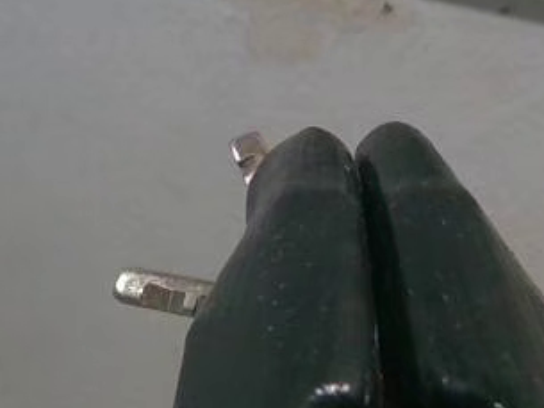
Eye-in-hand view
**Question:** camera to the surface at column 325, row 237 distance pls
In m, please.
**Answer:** 0.069 meters

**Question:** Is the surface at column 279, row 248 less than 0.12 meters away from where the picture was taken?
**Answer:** Yes

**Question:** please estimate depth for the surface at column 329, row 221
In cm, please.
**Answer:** 7.2 centimeters

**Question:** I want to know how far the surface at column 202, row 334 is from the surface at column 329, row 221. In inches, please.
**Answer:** 0.6 inches

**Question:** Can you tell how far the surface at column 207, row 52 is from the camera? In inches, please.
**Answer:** 14.2 inches

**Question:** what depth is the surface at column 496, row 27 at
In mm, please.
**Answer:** 305 millimeters

